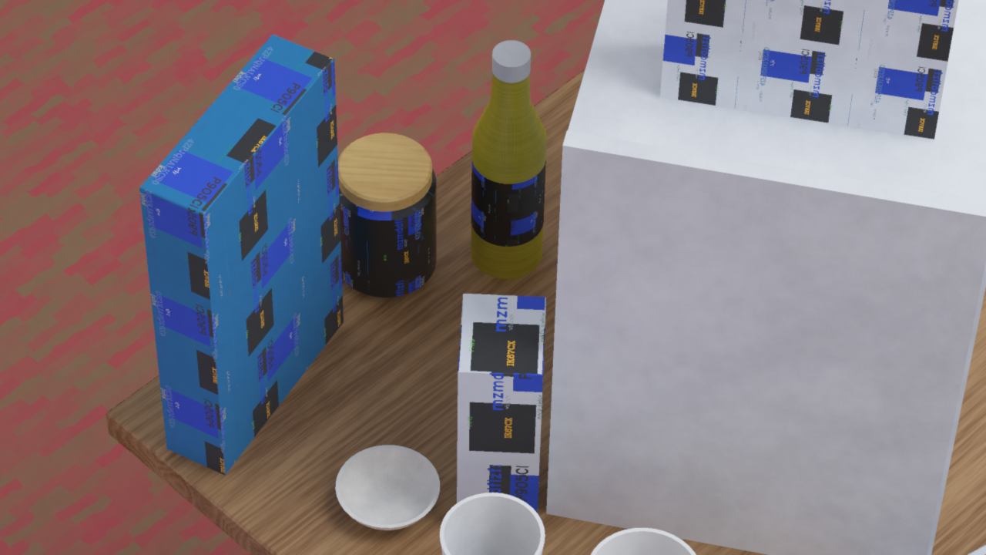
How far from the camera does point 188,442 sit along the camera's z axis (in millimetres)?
2396

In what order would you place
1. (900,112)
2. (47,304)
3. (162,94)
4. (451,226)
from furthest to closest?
(162,94) > (47,304) > (451,226) > (900,112)

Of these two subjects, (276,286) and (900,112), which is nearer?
(900,112)

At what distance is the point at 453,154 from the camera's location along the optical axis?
3.908m

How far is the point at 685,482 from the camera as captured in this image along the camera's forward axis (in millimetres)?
2316

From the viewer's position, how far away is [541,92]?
13.073 ft

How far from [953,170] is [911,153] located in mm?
31

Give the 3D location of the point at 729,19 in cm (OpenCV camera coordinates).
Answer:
(15.7, -17.1, 203.9)

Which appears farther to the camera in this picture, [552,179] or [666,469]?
[552,179]

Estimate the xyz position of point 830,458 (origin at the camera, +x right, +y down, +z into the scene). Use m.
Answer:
(0.249, 0.133, 2.257)

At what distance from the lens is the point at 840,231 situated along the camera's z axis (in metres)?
2.077

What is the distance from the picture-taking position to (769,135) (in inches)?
82.05

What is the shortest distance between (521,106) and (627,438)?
11.56 inches

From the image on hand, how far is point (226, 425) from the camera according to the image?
2365 mm

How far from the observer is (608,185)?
2093mm

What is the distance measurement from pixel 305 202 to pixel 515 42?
8.38 inches

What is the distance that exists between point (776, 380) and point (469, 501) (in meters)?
0.243
